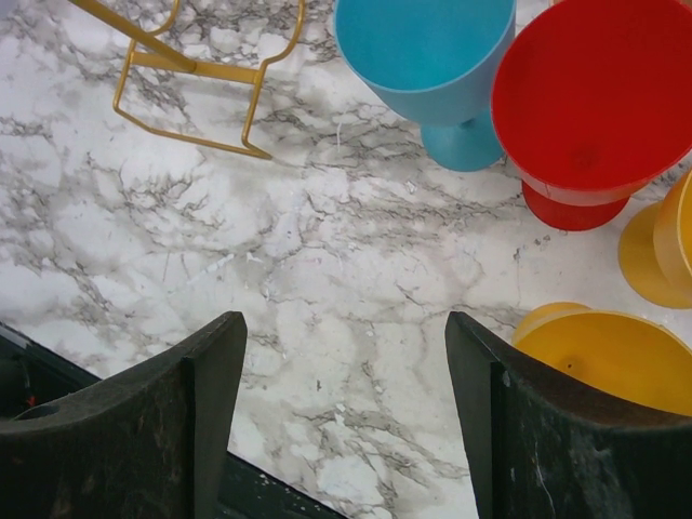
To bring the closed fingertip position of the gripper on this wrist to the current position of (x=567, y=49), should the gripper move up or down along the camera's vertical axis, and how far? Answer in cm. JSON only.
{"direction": "up", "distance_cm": 11.4}

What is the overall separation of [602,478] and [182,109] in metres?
0.49

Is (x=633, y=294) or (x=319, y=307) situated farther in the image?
(x=319, y=307)

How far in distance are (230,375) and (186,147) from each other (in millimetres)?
386

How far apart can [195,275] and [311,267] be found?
0.411ft

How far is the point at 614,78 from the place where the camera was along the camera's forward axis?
20.8 cm

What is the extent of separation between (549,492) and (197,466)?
0.07m

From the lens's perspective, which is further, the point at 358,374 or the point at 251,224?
the point at 251,224

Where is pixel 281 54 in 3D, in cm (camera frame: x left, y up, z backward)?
(5.8, 18.5, -42.6)

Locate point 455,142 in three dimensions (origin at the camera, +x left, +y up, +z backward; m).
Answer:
(-0.086, 0.092, -0.364)

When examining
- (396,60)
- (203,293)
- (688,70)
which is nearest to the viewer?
(688,70)

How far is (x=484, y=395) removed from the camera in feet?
0.33

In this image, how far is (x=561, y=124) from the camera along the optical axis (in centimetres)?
23.6

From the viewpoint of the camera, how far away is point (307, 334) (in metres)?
0.41

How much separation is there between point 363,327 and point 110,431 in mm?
323

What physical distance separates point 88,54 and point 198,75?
0.16m

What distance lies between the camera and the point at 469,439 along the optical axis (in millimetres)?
117

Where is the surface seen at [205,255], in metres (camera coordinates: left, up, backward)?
(0.133, 0.004, -0.453)

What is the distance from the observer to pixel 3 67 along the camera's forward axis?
0.58 meters

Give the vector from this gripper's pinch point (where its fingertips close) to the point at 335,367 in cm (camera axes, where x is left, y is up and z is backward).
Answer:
(0.9, -7.1, -24.8)

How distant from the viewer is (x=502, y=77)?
199mm

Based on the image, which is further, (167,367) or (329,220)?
(329,220)

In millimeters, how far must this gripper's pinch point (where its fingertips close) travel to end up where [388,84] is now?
159

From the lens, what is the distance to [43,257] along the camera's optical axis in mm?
538

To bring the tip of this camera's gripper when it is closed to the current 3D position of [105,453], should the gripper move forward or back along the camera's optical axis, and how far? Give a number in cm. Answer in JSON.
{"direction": "back", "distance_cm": 8.0}

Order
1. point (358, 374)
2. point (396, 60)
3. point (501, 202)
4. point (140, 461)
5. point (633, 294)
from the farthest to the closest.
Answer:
point (358, 374) → point (501, 202) → point (633, 294) → point (396, 60) → point (140, 461)

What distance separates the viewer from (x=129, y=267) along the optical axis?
48.9 centimetres
